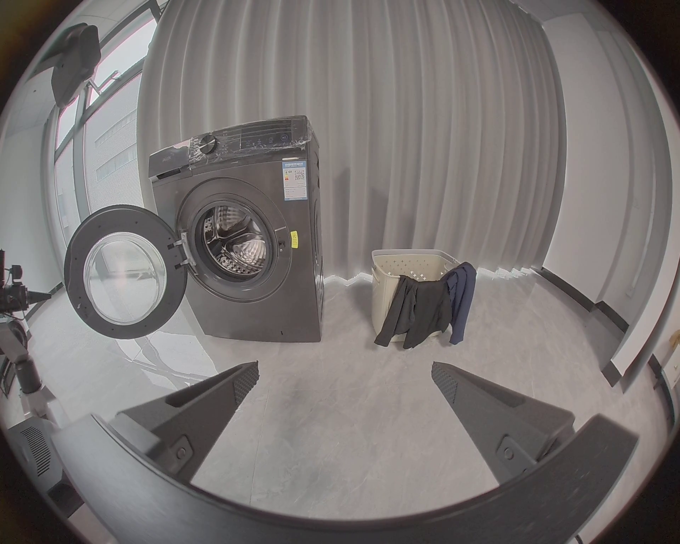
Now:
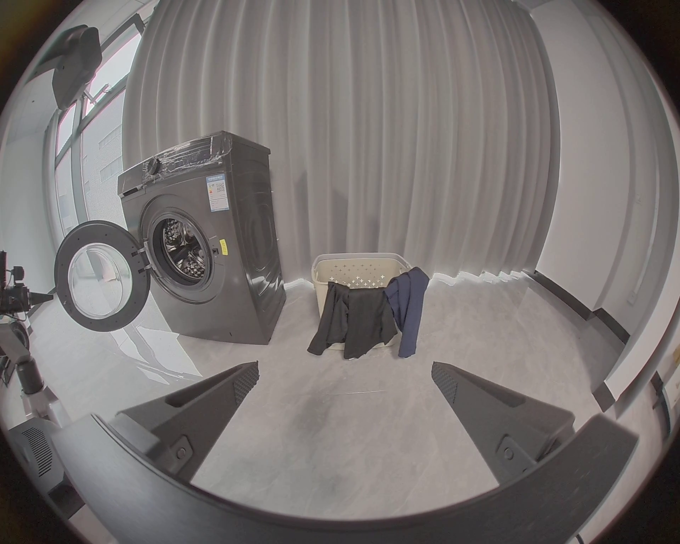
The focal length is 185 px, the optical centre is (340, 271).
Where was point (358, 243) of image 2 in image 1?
[393, 241]
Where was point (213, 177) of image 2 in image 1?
[291, 163]
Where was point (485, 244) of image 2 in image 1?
[501, 243]
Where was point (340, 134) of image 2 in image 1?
[382, 134]
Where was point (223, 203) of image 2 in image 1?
[300, 192]
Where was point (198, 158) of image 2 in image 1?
[275, 140]
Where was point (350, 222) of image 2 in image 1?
[388, 220]
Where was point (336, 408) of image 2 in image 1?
[406, 396]
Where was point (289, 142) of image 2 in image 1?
[330, 138]
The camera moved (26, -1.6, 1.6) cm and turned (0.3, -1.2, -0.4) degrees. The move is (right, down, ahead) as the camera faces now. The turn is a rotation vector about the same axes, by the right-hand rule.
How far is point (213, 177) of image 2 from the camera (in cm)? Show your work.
Same point in image 1: (291, 163)
Lens distortion: too large to triangulate
Depth ≈ 45.6 cm
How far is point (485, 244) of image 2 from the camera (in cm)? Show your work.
Same point in image 1: (501, 243)
Lens distortion: too large to triangulate
Depth ≈ 118.3 cm
